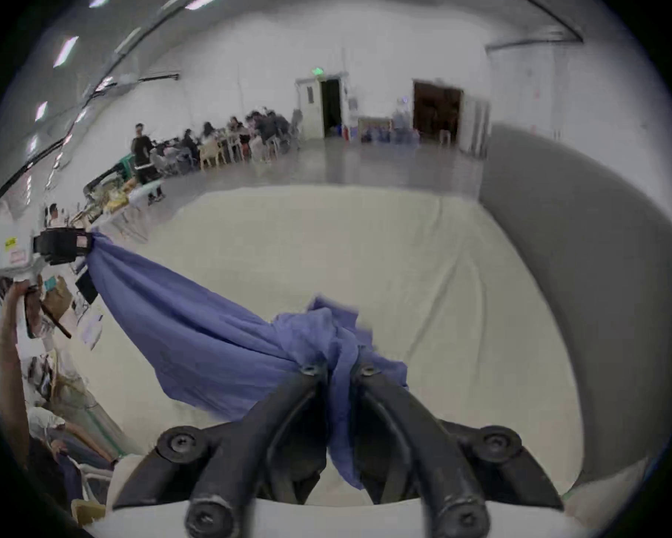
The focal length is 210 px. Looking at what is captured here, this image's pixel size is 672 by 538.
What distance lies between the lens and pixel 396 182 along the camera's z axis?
113.40 inches

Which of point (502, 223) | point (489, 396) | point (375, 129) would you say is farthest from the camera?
point (375, 129)

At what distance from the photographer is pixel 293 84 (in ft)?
15.698

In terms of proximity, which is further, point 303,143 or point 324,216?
point 303,143

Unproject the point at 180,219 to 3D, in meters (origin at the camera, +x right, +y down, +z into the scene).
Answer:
(-0.992, -0.314, 1.087)

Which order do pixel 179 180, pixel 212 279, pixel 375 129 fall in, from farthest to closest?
1. pixel 375 129
2. pixel 179 180
3. pixel 212 279

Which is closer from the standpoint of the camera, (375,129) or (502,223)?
(502,223)

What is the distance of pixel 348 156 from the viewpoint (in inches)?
161.54

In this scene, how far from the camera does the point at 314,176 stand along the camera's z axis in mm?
3157

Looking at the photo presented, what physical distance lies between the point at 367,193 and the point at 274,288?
2.627ft

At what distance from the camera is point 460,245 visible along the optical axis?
745 mm

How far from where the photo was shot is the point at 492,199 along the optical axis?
2.938 feet

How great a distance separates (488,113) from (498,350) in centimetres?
668.3

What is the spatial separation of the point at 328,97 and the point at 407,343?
7.289 m

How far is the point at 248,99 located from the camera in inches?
201.42

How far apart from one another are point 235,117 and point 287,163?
336.4 cm

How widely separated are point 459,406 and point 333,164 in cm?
403.8

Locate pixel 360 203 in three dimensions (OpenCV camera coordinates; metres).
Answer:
(0.126, -0.333, 1.035)

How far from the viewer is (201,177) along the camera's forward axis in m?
3.967

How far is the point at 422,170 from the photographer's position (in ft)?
11.225

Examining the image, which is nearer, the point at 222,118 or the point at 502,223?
the point at 502,223

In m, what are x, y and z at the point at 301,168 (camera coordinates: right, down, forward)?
(-0.639, -1.830, 3.541)

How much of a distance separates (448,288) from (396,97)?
267.11 inches
